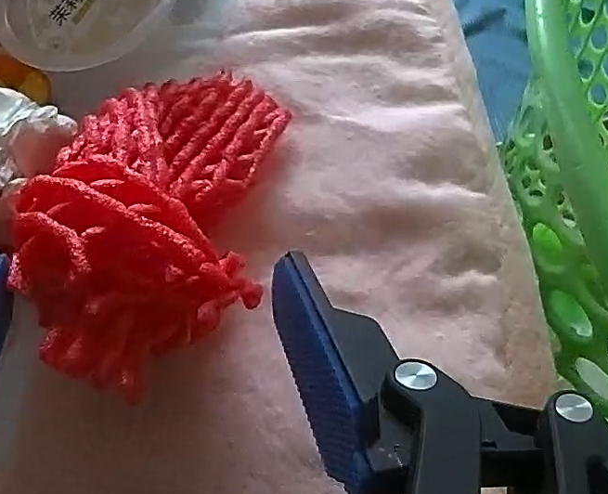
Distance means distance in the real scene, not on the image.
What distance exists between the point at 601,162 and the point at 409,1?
105mm

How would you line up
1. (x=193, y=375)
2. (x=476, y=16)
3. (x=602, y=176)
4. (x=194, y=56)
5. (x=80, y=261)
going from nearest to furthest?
(x=80, y=261) → (x=602, y=176) → (x=193, y=375) → (x=194, y=56) → (x=476, y=16)

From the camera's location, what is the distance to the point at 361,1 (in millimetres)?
193

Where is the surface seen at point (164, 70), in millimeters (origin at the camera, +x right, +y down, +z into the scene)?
(-49, -63, 192)

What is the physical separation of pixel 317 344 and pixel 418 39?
130mm

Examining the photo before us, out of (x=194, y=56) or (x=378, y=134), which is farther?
(x=194, y=56)

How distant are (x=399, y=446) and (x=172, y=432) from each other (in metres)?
0.081

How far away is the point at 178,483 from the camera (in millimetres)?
136

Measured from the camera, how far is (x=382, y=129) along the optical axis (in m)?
0.174

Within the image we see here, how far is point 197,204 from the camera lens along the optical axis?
0.469ft

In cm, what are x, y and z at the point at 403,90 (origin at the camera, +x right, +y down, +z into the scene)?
(3.3, -4.8, 18.0)

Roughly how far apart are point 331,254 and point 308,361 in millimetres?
60

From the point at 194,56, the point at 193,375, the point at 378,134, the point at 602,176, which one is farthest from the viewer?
the point at 194,56

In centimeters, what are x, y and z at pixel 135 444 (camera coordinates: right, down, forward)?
(-4.0, 5.3, 14.0)

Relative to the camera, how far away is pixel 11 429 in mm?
140

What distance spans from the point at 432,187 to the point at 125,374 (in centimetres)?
10.0

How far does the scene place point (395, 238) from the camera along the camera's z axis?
0.160 metres

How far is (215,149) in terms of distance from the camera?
6.03 inches

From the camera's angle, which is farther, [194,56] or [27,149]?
[194,56]

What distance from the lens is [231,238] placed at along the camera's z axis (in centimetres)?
16.3

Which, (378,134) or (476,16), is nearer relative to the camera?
(378,134)

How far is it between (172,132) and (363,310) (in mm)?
71

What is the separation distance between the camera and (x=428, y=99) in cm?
17.8
